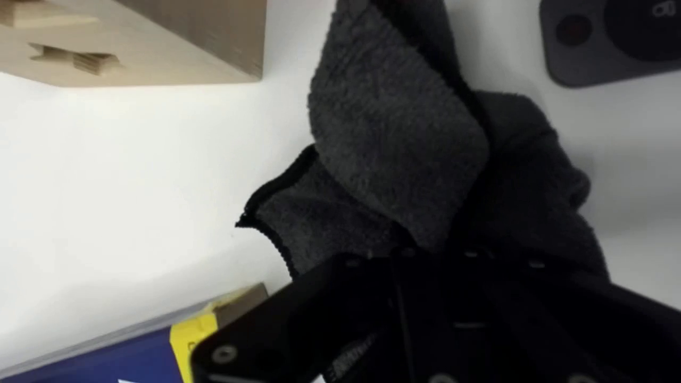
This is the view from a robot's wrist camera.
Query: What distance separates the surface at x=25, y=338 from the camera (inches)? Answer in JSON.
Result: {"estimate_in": 10.0}
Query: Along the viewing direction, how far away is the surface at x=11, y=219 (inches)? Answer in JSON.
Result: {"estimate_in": 10.0}
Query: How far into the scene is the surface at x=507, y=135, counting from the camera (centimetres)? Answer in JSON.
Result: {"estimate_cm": 14.3}
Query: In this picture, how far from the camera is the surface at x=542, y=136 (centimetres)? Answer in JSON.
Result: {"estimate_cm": 14.8}
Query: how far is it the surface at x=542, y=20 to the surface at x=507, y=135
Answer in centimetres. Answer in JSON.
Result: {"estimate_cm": 5.8}
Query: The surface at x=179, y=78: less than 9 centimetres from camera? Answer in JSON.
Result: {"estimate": false}
